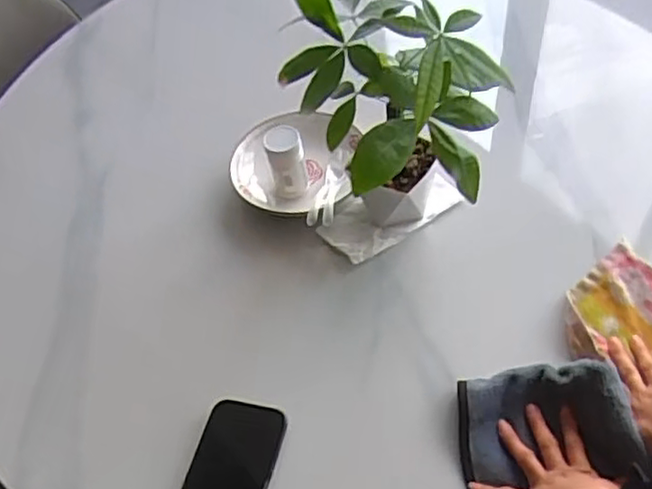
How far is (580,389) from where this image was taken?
602mm

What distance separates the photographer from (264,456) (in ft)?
4.535

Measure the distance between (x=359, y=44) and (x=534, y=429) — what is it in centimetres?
39.4

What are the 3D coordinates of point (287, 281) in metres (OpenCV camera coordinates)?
(-0.044, 0.044, 0.782)

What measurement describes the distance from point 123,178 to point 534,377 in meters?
0.592

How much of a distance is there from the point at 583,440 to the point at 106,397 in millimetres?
481

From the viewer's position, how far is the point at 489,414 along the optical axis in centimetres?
63.2

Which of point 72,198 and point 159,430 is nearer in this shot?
point 159,430

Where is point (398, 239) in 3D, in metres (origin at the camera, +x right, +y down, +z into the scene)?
(0.088, -0.006, 0.787)

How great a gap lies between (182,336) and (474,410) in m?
0.319

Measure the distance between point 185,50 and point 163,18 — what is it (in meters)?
0.114

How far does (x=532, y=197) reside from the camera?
2.131 m

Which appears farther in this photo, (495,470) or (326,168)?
(326,168)

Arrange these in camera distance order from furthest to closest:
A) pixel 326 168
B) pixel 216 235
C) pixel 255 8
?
1. pixel 255 8
2. pixel 326 168
3. pixel 216 235

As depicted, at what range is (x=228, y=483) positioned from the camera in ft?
4.477

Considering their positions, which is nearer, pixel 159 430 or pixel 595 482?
pixel 595 482

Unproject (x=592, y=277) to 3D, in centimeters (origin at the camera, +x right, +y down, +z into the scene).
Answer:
(30.3, 3.7, 72.3)

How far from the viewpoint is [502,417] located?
24.82 inches

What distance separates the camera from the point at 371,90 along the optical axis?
651mm

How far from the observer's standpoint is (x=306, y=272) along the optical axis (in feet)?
2.570

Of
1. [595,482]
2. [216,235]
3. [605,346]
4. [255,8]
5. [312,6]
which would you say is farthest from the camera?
[255,8]

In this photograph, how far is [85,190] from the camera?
916 mm

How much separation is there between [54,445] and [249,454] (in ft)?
2.461
